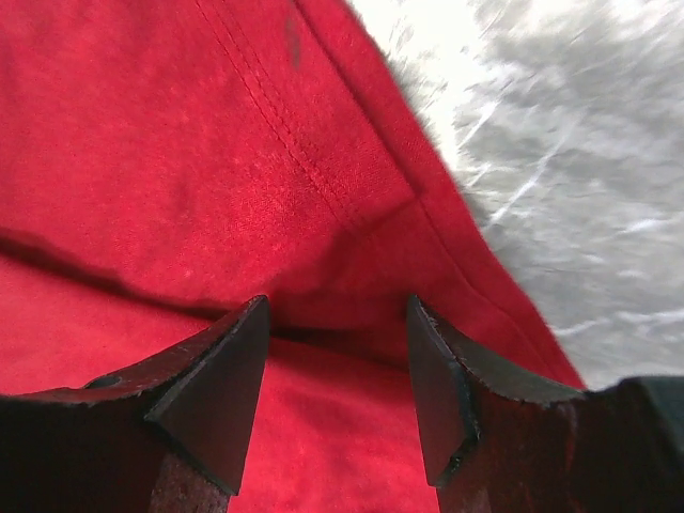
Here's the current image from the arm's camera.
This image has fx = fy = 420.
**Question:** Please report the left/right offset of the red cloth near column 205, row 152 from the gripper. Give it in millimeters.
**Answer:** Left 45 millimeters.

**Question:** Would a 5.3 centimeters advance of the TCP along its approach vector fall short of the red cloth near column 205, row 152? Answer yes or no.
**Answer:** No.

